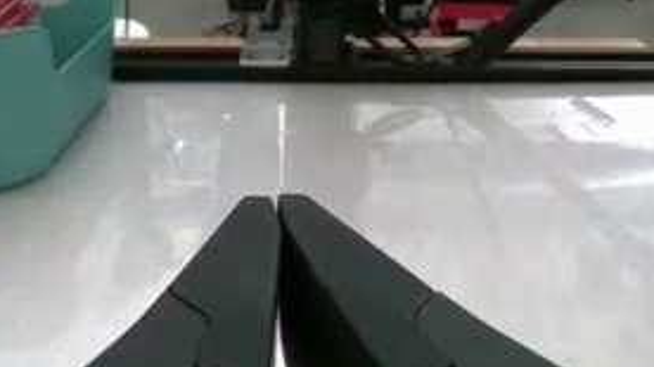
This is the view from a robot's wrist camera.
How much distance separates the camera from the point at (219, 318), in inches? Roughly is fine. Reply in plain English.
It's roughly 3 inches from the lens.
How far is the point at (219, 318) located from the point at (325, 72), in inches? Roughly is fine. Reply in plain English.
Approximately 27 inches.
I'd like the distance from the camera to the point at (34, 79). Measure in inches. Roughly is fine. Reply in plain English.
The depth is 19 inches.
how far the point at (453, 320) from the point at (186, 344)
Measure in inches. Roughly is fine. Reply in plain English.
1 inch or so.
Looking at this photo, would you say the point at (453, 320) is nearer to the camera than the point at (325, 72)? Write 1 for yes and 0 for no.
1
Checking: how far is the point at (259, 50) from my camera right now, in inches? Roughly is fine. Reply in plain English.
Around 31 inches.
